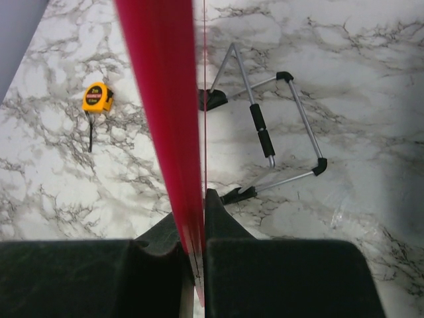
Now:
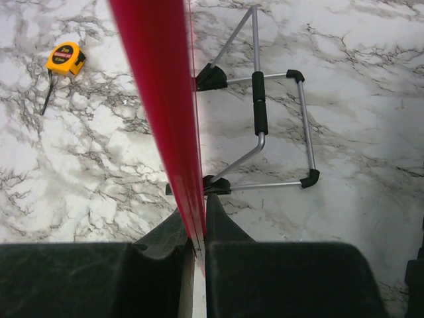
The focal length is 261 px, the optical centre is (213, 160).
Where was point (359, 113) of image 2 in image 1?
[371, 97]
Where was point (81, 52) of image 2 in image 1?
[108, 89]
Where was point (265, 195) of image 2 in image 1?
[299, 188]
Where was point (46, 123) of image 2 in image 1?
[96, 158]
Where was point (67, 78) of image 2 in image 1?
[102, 115]
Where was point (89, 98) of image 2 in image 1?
[125, 129]
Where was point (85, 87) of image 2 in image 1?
[119, 119]
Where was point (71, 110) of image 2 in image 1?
[114, 143]
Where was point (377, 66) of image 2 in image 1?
[383, 47]
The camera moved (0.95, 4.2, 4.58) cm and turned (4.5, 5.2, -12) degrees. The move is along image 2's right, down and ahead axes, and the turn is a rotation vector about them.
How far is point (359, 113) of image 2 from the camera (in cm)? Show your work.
Match in image 1: (371, 97)
Lens distortion: small
Without the rotation = (371, 97) rotated by (-4.5, -5.2, 12) degrees = (346, 150)
Shift in y = 150 - 113 = 37 px
Pixels from centre = 150 - 160 = -10 px
Depth = (focal length * move down - pixels from centre * move ahead) / shift = (261 * 4.2 - (-10) * 4.58) / 37 = (1096.2 - (-45.8)) / 37 = 1142 / 37 = 30.9 cm
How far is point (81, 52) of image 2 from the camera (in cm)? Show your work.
Match in image 1: (108, 89)
Lens distortion: small
Without the rotation = (108, 89) rotated by (-4.5, -5.2, 12) degrees = (98, 85)
Shift in y = 85 - 52 = 33 px
Pixels from centre = 85 - 160 = -75 px
Depth = (focal length * move down - pixels from centre * move ahead) / shift = (261 * 4.2 - (-75) * 4.58) / 33 = (1096.2 - (-343.5)) / 33 = 1439.7 / 33 = 43.6 cm
